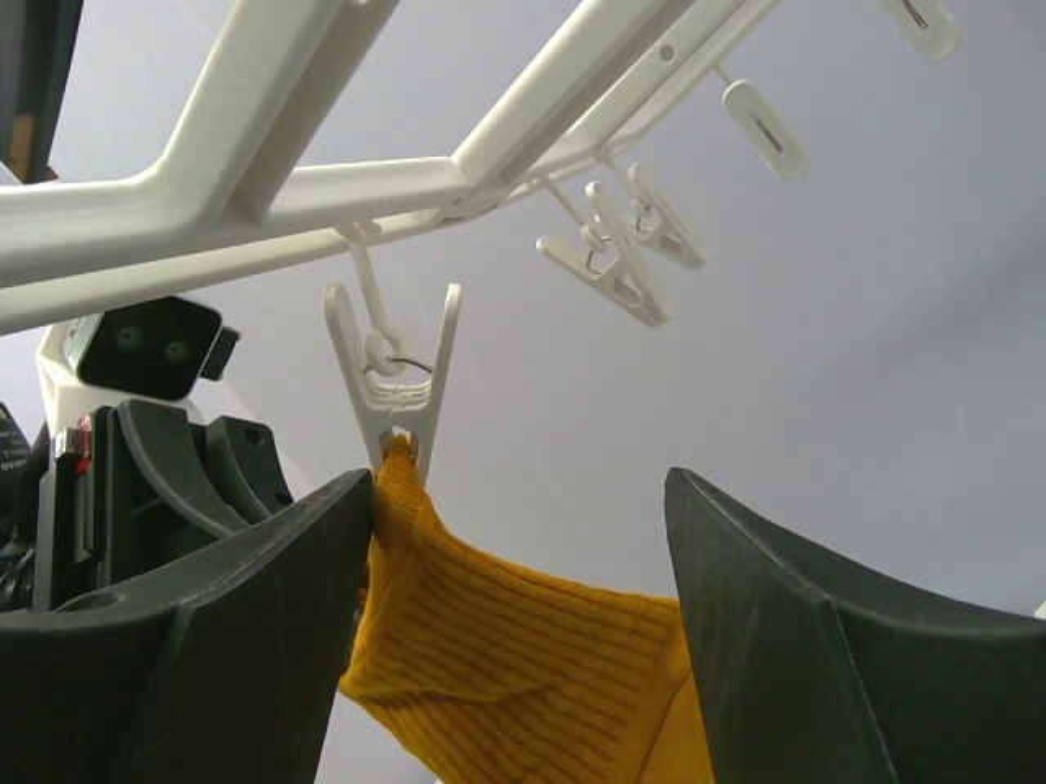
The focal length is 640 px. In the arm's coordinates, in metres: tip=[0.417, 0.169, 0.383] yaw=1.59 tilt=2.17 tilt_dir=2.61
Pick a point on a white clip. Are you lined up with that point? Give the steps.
White clip: at (386, 409)
Spot straight below the gripper: (598, 584)
Gap right in the image ≈ -0.013 m
Gap up in the image ≈ -0.002 m
Image right, in the arm's axes = (cos(yaw), sin(yaw)) = (cos(1.59), sin(1.59)) = (-0.019, 1.000)
Image up, in the arm's axes = (-sin(yaw), cos(yaw)) = (-1.000, -0.019)
Move = gap right × image right + gap up × image up = -0.013 × (-0.019, 1.000) + (-0.002) × (-1.000, -0.019) = (0.002, -0.013) m
Target = tip + move = (0.417, 0.169) + (0.002, -0.013) = (0.419, 0.156) m
Distance to move = √(0.002² + (-0.013)²) = 0.013 m
Lined up (within 0.02 m)? 0.013 < 0.02, so yes
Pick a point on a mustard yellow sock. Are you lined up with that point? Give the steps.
Mustard yellow sock: at (510, 673)
Spot straight below the gripper: (598, 584)
Gap right in the image ≈ -0.028 m
Gap up in the image ≈ -0.004 m
Image right, in the arm's axes = (cos(yaw), sin(yaw)) = (cos(1.59), sin(1.59)) = (-0.019, 1.000)
Image up, in the arm's axes = (-sin(yaw), cos(yaw)) = (-1.000, -0.019)
Move = gap right × image right + gap up × image up = -0.028 × (-0.019, 1.000) + (-0.004) × (-1.000, -0.019) = (0.005, -0.028) m
Target = tip + move = (0.417, 0.169) + (0.005, -0.028) = (0.422, 0.141) m
Distance to move = √(0.005² + (-0.028)²) = 0.028 m
Lined up (within 0.02 m)? 0.028 ≥ 0.02, so no
